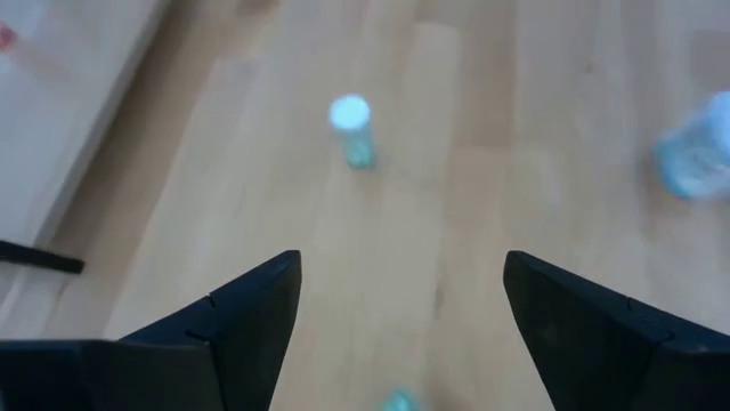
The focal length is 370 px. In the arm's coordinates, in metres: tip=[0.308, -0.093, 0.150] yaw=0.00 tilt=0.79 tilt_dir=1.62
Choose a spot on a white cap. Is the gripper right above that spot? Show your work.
White cap: pixel (350, 126)
Going straight down, the gripper lands at: (396, 336)
Offset right in the image ≈ -0.027 m
Offset up in the image ≈ 0.126 m
Image right, in the arm's axes = (cos(yaw), sin(yaw)) = (cos(0.00), sin(0.00)) = (1.000, 0.000)
Image up, in the arm's axes = (-sin(yaw), cos(yaw)) = (0.000, 1.000)
Move = offset right · image right + offset up · image up = -0.027 · (1.000, 0.000) + 0.126 · (0.000, 1.000) = (-0.027, 0.126) m
Goal = tip + move = (0.308, -0.093) + (-0.027, 0.126) = (0.281, 0.033) m
Distance to move = √((-0.027)² + 0.126²) = 0.129 m
Lined up (within 0.02 m)? 0.129 ≥ 0.02, so no
